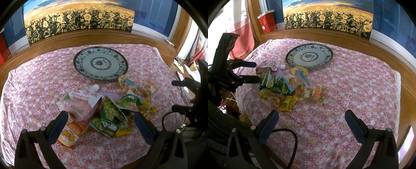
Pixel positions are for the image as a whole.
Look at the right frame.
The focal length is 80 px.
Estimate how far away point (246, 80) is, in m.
0.122
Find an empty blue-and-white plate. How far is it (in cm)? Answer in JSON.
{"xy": [325, 58], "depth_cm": 27.4}
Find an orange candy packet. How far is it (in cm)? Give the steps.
Location: (318, 95)
Edges: (305, 88), (324, 96)
Size in pixels = sqrt((324 - 305)**2 + (96 - 88)**2) = 21 px
Actual size ~ 4.9 cm
Depth = focal length * actual size / size in pixels = 80 * 4.9 / 21 = 18.7 cm
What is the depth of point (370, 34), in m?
0.200
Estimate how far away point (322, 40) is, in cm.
31.3
